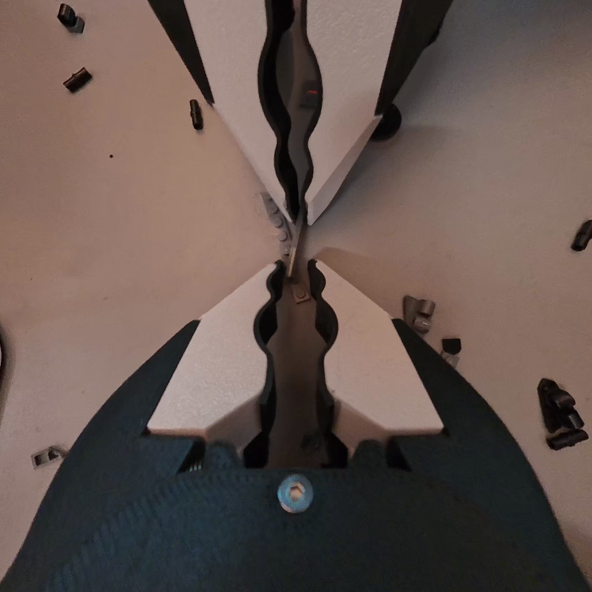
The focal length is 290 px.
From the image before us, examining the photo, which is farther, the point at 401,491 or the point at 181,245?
the point at 181,245

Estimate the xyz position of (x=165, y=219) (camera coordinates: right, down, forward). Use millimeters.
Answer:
(-74, -43, 162)

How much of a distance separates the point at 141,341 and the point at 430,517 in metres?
0.15

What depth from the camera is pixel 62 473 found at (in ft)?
0.18

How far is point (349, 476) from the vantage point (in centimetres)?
5.1

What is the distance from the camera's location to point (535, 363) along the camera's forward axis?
0.14 meters

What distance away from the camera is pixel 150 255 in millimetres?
160

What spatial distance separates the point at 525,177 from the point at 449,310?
0.08 meters

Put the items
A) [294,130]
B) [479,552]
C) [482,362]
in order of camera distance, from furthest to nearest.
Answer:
[294,130] → [482,362] → [479,552]

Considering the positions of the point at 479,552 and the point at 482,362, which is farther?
the point at 482,362

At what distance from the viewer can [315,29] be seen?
0.260 ft

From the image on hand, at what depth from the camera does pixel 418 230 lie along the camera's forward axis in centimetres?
15.3

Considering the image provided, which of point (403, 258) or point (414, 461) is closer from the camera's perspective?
point (414, 461)

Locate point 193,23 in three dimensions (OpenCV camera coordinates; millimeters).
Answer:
(-31, -82, 85)

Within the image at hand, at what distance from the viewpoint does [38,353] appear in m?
0.16

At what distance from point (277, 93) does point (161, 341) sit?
12.8cm

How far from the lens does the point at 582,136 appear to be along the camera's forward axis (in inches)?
6.02

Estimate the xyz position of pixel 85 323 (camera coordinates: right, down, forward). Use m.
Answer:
(-0.115, 0.015, 0.157)

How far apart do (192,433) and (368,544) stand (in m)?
0.04

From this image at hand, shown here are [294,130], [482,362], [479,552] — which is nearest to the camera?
[479,552]

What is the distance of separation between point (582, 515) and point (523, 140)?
0.614ft

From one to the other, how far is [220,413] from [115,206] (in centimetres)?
15.2

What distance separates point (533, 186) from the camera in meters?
0.15
